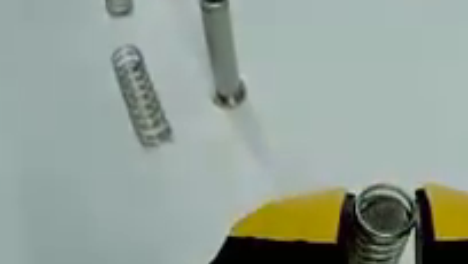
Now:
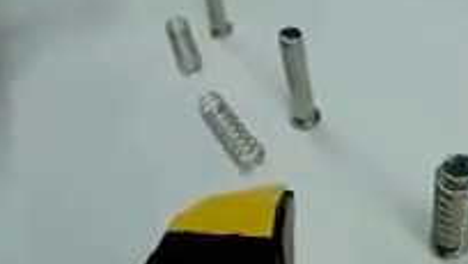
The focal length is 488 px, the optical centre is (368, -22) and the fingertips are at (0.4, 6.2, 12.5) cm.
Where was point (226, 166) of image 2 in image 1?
[130, 137]
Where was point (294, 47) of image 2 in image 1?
[216, 12]
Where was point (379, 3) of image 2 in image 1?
out of view
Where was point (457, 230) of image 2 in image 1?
out of view
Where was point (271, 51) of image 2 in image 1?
[196, 12]
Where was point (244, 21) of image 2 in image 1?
out of view
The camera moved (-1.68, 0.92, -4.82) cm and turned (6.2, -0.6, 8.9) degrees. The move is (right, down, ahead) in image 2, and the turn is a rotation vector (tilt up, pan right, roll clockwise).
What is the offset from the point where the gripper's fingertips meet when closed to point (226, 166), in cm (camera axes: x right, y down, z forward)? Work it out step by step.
Same point in image 1: (130, 137)
Lens distortion: too large to triangulate
Depth ≈ 22.9 cm
Right of the camera ≈ -7.2 cm
Down from the camera ≈ 9.6 cm
From the fingertips = (right, down, depth) − fingertips = (-7.2, 9.6, 22.9) − (0.4, 6.2, 12.5) = (-7.6, 3.4, 10.4) cm
Between the fingers? no
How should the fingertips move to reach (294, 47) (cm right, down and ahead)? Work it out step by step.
Same point in image 1: (216, 12)
Lens distortion: small
Corrected for the turn = (216, 12) rotated by (-6.2, 0.6, -8.9) degrees = (230, 88)
Parallax in x = 230 − 294 = -64 px
Pixels from centre = 230 − 368 = -138 px
Depth = (focal length × move right − pixels from centre × move ahead) ÷ parallax = (488 × (-1.68) − (-138) × (-4.82)) ÷ (-64) = (-819.84 − 665.16) ÷ (-64) = -1485 ÷ (-64) = 23.2 cm
Right of the camera = (x − centre x) × depth ÷ focal length = (294 − 368) × 23.2 ÷ 488 = -3.5 cm
Down from the camera = (y − centre y) × depth ÷ focal length = (47 − (-22)) × 23.2 ÷ 488 = 3.3 cm
From the fingertips = (right, down, depth) − fingertips = (-3.5, 3.3, 23.2) − (0.4, 6.2, 12.5) = (-3.9, -2.9, 10.7) cm
Between the fingers? no
